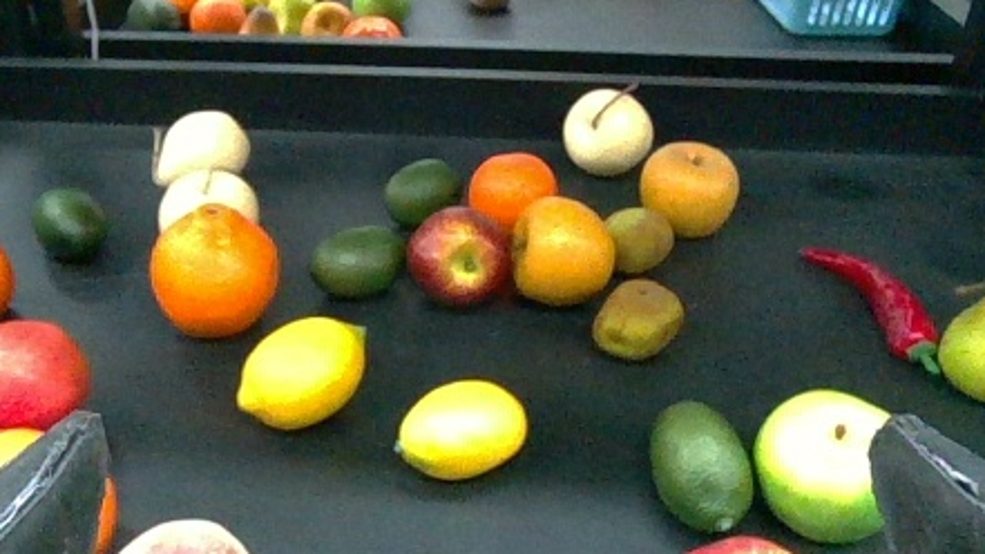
Input: If the red chili at <878, 307> had been mistakenly moved to exactly where the lemon is, which way would it need to go back in the image, left or right?
Output: right
Input: If you trim the photo inward from its left edge, which gets cut off first, the lemon or the red chili at <878, 307>?
Output: the lemon
Input: If the red apple at <458, 258> were knocked directly away from the pale apple at <608, 132>, would it slide toward the right or left edge of the picture?
Output: left
Input: If this image were projected onto a thin translucent screen, which side of the dark green fruit at <700, 467> would the red apple at <458, 258> seem to be on, left or right, to someone standing beside the projector?
Output: left
Input: Which side edge, right or left, could the dark green fruit at <700, 467> reach with the shorter sideways trip?
Output: right
